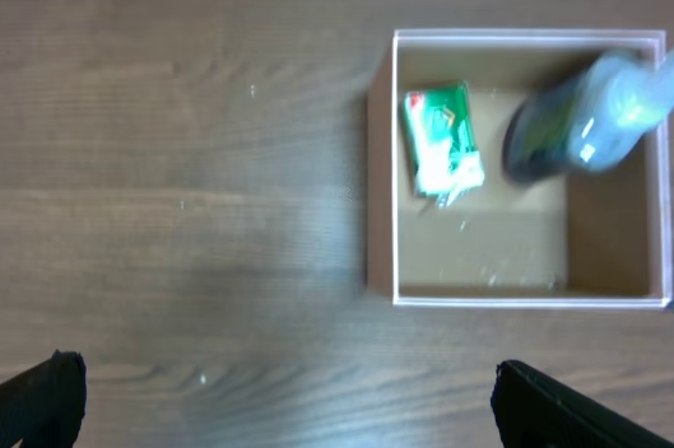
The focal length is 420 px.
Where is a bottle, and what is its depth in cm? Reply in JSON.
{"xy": [579, 125], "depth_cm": 28.1}
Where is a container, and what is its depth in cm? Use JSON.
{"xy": [556, 243], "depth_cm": 37.7}
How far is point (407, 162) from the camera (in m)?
0.382
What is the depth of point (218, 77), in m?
0.388
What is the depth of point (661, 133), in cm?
28.0
